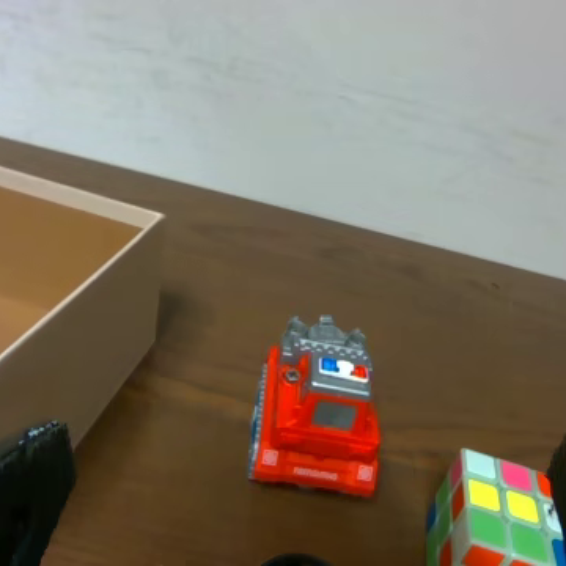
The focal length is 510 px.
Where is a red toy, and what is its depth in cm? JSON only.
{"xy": [316, 437], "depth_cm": 26.6}
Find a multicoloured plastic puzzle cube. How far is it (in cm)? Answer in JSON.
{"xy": [491, 516], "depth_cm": 22.7}
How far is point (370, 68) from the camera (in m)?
0.526
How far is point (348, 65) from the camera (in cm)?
52.6
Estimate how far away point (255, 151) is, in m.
0.585
